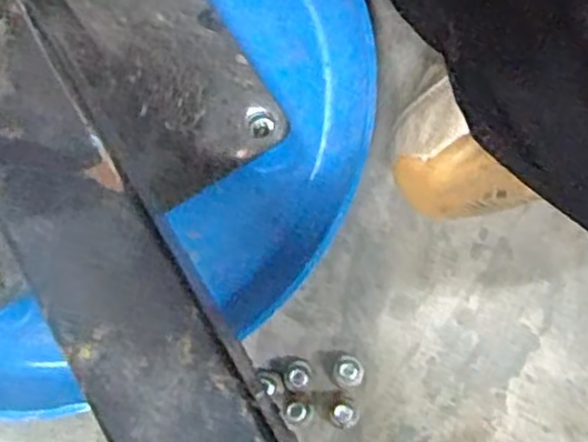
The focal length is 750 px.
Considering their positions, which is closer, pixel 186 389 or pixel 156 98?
pixel 186 389

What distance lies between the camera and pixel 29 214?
22.7cm

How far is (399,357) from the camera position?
13.54 inches

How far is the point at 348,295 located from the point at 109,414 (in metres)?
0.160

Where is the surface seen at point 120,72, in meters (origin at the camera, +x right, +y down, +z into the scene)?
(-0.078, -0.067, 0.338)

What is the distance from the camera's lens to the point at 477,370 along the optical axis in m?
0.340

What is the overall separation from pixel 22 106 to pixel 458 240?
205mm

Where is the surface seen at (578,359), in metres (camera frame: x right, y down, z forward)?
(0.128, 0.062, 0.336)

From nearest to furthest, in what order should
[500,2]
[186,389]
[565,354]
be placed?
[186,389]
[500,2]
[565,354]

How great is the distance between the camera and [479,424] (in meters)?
0.335

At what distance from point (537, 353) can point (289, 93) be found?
0.169 metres

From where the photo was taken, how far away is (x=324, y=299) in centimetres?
35.2

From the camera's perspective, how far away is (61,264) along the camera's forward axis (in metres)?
0.224

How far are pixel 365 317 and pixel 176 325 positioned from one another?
148 millimetres

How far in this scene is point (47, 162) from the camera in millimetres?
231

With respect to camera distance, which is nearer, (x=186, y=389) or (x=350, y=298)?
(x=186, y=389)

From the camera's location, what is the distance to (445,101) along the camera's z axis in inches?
11.17

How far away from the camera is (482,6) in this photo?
24.7 cm

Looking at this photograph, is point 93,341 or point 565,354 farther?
point 565,354

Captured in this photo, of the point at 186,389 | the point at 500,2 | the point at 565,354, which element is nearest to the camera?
the point at 186,389

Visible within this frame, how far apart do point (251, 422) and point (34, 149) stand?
0.104 meters

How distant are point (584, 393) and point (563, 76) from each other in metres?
0.178

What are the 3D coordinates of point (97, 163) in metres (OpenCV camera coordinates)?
(-0.060, -0.018, 0.231)
